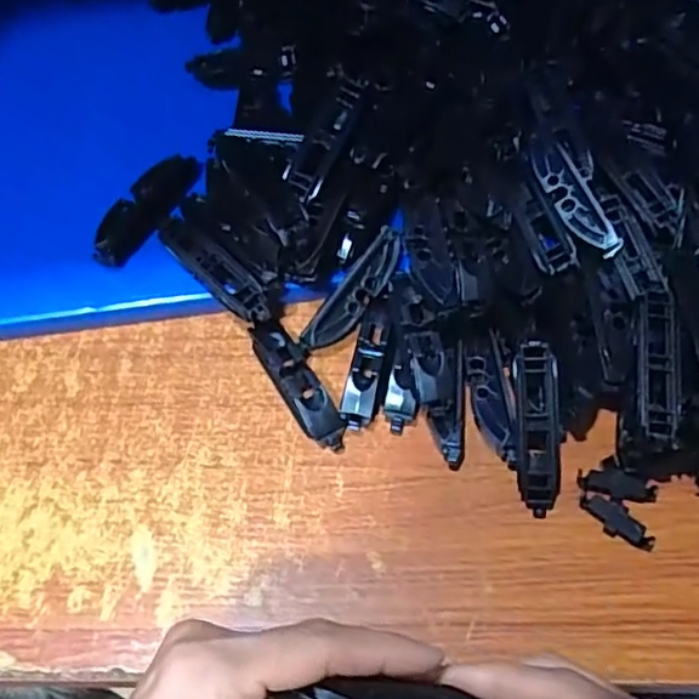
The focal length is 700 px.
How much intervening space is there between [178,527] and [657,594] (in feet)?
0.719

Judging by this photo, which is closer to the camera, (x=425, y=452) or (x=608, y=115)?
(x=425, y=452)

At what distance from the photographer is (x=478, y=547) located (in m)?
0.321

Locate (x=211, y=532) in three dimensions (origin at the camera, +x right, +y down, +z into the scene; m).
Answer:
(-0.064, 0.085, 0.324)

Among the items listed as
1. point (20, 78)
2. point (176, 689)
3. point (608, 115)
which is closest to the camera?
point (176, 689)

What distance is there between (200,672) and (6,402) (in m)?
0.217

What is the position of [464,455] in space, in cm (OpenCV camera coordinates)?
(5.7, 5.3, 34.6)

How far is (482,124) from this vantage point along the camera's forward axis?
38.1 centimetres

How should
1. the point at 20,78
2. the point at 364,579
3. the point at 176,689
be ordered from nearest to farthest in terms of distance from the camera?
the point at 176,689, the point at 364,579, the point at 20,78

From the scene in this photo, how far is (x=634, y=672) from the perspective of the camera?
0.966ft

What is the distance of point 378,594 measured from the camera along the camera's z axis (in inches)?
12.24

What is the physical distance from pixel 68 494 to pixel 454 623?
7.46 inches

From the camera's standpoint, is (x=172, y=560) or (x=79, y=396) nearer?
(x=172, y=560)

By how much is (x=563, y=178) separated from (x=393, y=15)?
0.165 meters

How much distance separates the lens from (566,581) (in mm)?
314

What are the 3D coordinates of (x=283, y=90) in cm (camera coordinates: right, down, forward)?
(-4.2, -16.3, 43.7)

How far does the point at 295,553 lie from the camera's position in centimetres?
32.0

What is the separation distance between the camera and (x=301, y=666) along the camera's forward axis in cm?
20.7

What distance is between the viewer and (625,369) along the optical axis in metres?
0.337

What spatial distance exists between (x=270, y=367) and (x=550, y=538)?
15.9 cm

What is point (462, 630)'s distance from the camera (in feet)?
0.997

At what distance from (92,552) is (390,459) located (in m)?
0.145

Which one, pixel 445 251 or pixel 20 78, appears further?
pixel 20 78
